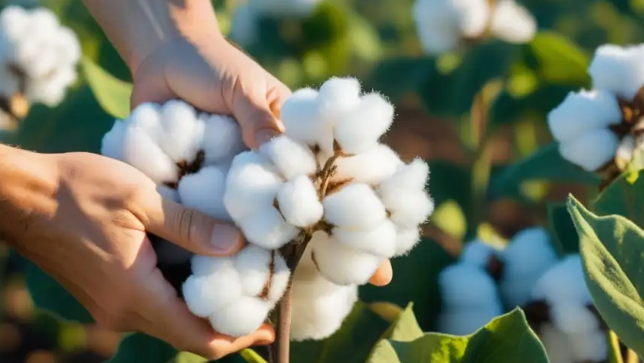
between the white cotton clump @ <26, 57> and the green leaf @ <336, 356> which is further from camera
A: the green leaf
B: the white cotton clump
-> B
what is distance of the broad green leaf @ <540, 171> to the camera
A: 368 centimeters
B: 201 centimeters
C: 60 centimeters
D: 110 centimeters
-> D
